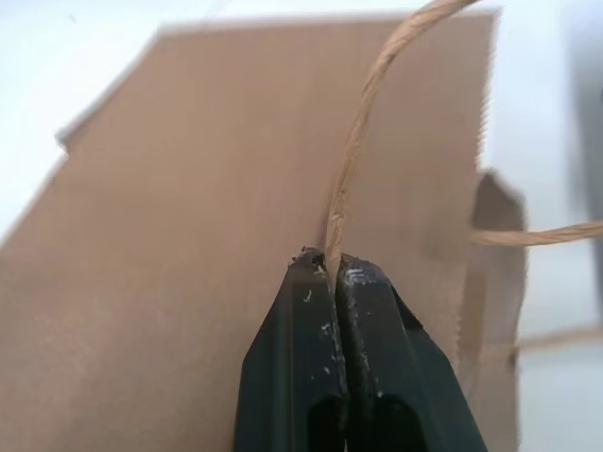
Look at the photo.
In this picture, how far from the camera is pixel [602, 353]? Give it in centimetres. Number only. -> 17.1
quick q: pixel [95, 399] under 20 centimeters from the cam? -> yes
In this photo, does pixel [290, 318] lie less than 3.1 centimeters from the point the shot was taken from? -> no
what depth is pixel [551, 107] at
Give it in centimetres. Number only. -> 25.2
